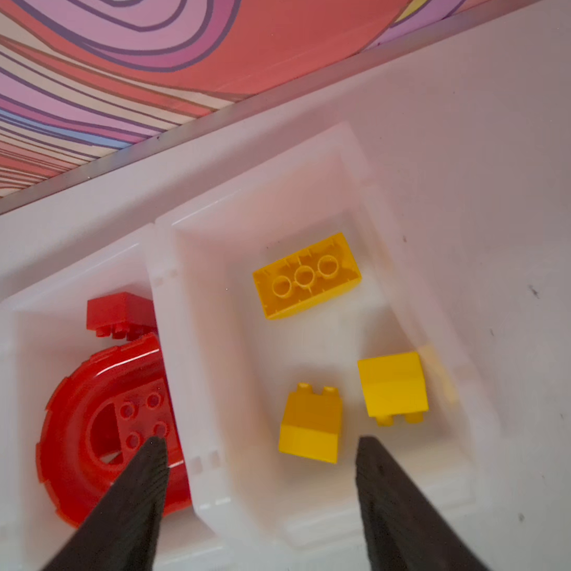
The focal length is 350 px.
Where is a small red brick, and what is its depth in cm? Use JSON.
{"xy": [119, 313], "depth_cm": 23.5}
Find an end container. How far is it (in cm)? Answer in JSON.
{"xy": [263, 199], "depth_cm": 20.5}
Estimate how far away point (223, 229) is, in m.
0.219
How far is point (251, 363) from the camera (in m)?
0.237
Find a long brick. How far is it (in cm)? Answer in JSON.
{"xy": [306, 275], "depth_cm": 22.9}
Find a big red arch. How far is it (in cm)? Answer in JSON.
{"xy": [105, 433], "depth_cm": 21.2}
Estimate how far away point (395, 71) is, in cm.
27.0
